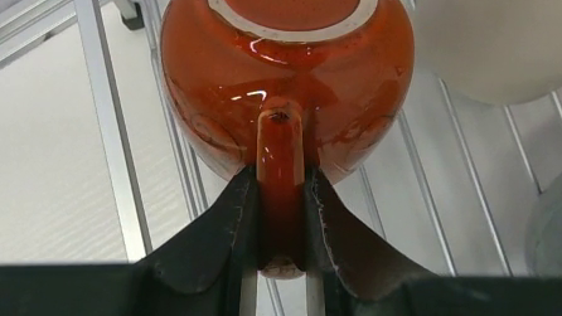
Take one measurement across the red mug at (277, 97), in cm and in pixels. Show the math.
Physical size ≈ 7.3 cm
Edges: (162, 29), (369, 152)
Size in the image = sqrt((369 - 162)^2 + (152 - 29)^2) = 241 px
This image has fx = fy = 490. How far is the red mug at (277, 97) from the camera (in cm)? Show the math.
Distance from the camera = focal length * physical size / size in the image = 490 * 7.3 / 241 = 14.8 cm
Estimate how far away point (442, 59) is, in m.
0.209
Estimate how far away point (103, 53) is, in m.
0.175
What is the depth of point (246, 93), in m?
0.135
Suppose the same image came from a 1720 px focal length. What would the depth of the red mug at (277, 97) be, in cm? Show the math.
Distance from the camera = focal length * physical size / size in the image = 1720 * 7.3 / 241 = 52.1 cm
